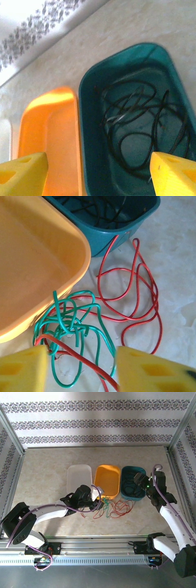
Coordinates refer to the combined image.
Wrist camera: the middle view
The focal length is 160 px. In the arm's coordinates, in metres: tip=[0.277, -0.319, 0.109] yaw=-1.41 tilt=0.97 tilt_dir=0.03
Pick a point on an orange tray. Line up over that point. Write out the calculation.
Orange tray: pixel (13, 257)
Spot straight below the gripper: (64, 367)
Offset right in the image ≈ -0.080 m
Offset up in the image ≈ 0.137 m
Image right, in the arm's axes = (cos(yaw), sin(yaw)) = (cos(-1.41), sin(-1.41)) = (0.160, -0.987)
Image up, in the arm's axes = (-sin(yaw), cos(yaw)) = (0.987, 0.160)
Move = offset right × image right + offset up × image up = -0.080 × (0.160, -0.987) + 0.137 × (0.987, 0.160) = (0.122, 0.101) m
New position = tip + move = (0.277, -0.319) + (0.122, 0.101) = (0.399, -0.218) m
Length of the move = √(0.122² + 0.101²) = 0.158 m
Lined up already (within 0.02 m)? 0.158 ≥ 0.02, so no
